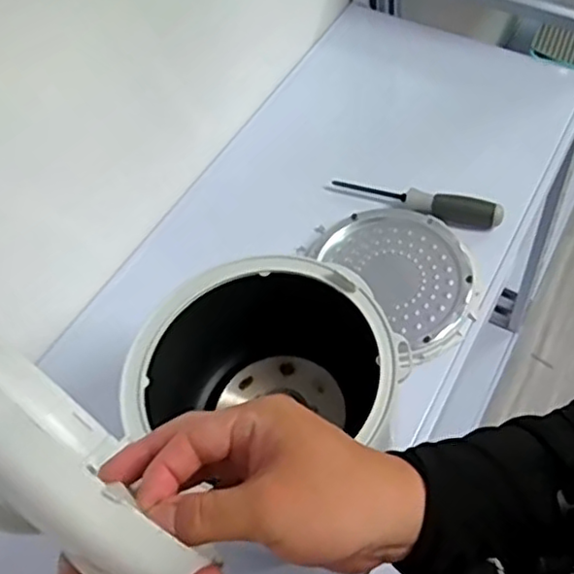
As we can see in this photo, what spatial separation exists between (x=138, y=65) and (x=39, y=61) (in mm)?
102

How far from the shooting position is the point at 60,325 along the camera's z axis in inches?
31.10

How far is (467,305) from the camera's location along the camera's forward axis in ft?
2.30

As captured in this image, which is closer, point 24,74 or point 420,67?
point 24,74

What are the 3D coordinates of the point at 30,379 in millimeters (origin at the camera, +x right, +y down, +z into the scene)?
(-161, 58, 458)

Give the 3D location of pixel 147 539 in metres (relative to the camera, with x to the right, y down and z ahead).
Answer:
(-0.055, 0.104, 0.291)

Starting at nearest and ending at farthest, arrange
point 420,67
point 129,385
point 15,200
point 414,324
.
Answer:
point 129,385, point 414,324, point 15,200, point 420,67

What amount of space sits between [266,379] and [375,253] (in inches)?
8.56

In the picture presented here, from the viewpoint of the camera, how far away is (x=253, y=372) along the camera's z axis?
625 mm

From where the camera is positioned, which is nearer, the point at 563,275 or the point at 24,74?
the point at 24,74

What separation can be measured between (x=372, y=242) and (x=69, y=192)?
0.35 meters

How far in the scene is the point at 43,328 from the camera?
783mm

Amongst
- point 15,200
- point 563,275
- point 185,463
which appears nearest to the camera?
point 185,463

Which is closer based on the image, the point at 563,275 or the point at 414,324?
the point at 414,324

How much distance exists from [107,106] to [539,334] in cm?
131.4

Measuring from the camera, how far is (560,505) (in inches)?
13.73

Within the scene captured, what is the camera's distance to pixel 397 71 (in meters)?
1.08

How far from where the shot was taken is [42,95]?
769mm

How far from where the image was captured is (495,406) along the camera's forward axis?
5.427 ft

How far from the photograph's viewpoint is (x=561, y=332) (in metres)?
1.69

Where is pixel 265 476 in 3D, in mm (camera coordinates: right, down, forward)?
(-8, 85, 308)

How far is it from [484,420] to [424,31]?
3.277 feet

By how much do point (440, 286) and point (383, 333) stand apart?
23.5 centimetres
